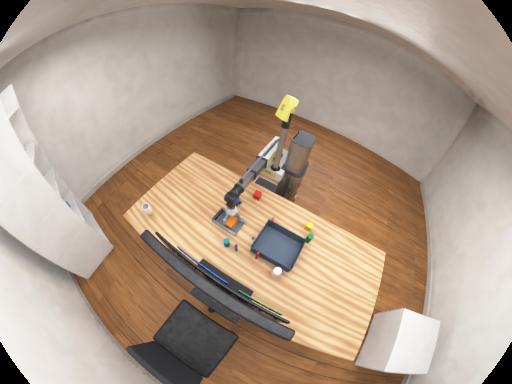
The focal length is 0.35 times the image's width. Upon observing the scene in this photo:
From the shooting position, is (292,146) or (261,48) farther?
(261,48)

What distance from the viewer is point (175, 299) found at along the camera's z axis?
152.9 cm

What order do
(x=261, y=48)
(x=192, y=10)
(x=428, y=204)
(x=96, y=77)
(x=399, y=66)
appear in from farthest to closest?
(x=261, y=48), (x=428, y=204), (x=399, y=66), (x=192, y=10), (x=96, y=77)

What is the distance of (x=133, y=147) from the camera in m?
2.721

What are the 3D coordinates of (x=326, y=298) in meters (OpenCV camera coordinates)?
(0.499, 0.754, 1.041)

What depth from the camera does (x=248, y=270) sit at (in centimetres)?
114.4

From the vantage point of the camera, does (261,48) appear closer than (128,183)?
No

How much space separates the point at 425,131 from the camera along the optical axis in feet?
8.180

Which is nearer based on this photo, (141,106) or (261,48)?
(141,106)

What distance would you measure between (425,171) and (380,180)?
169.4 cm

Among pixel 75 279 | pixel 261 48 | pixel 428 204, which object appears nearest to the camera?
pixel 75 279

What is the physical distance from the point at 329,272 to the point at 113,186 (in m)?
3.219

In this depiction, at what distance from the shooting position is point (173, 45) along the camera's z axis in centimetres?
220.2

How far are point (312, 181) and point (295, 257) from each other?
1.788 meters

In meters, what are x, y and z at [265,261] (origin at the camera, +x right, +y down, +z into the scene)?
(0.067, 0.491, 1.195)

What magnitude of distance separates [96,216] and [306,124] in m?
4.602

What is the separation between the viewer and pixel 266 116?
3.959m

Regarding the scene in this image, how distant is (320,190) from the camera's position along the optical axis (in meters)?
2.670

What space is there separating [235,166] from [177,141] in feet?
4.402

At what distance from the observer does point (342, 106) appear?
3.393 m

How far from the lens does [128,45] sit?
1531 mm

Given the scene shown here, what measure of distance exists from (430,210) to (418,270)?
155.3 centimetres

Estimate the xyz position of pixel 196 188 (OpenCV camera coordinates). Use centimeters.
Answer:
(-53.0, -3.1, 153.3)
